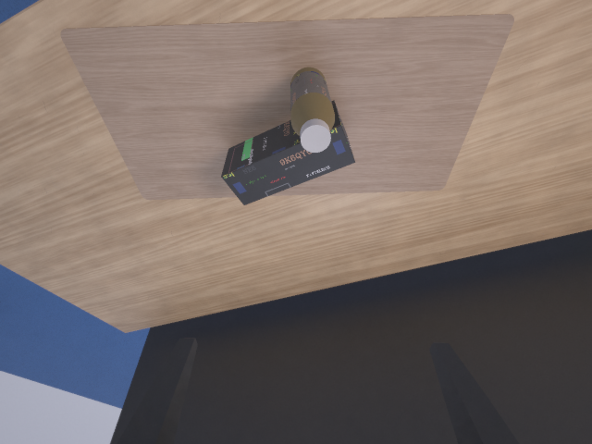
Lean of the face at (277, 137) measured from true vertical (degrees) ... 0
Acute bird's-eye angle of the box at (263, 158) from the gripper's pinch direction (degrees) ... 26
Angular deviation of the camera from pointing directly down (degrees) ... 45
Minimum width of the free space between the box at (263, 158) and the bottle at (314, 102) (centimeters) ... 0.7
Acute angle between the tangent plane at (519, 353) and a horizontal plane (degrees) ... 90
